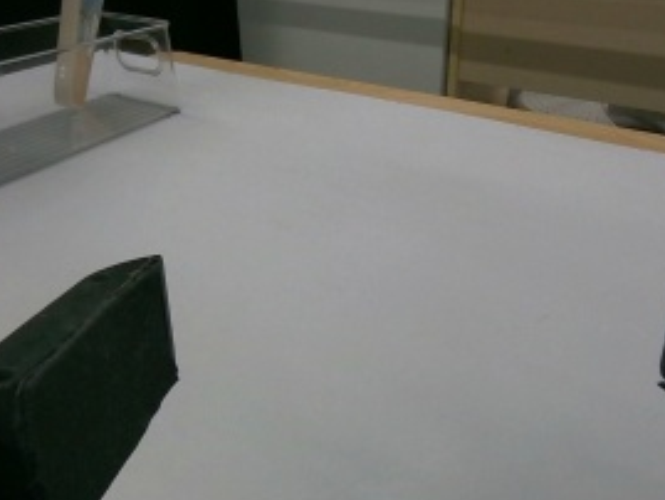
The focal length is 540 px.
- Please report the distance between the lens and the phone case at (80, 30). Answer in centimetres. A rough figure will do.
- ~43 centimetres
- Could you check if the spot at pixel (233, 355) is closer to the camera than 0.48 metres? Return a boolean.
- true
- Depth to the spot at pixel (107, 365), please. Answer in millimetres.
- ~74 millimetres
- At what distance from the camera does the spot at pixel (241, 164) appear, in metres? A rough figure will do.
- ~0.38 metres
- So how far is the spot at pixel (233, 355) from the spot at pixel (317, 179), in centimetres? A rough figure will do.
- ~16 centimetres
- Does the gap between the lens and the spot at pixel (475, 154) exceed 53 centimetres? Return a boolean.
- false
